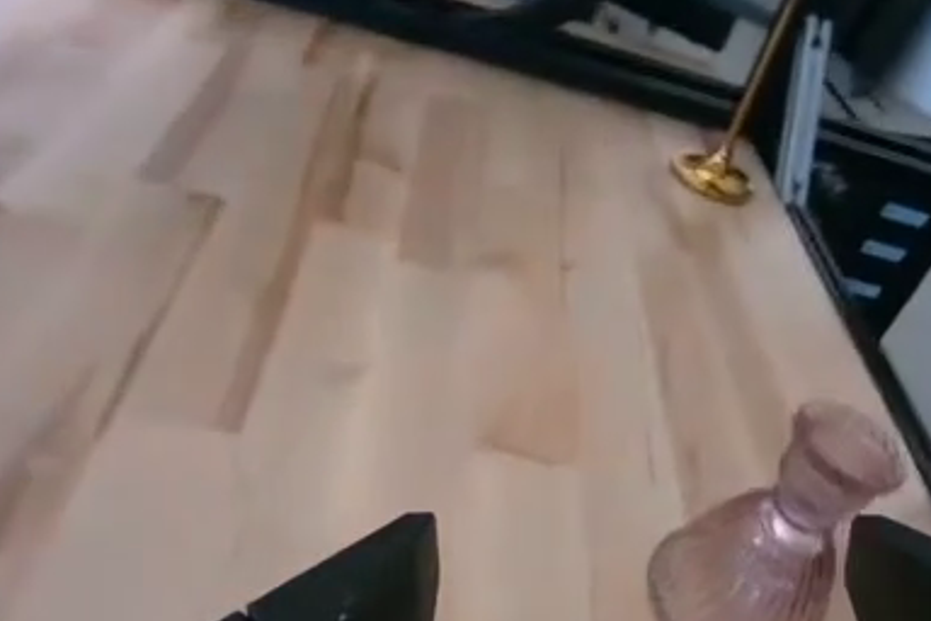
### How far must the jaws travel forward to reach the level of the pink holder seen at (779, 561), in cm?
13.9 centimeters

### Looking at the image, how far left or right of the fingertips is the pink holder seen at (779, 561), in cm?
right by 5.9 centimeters

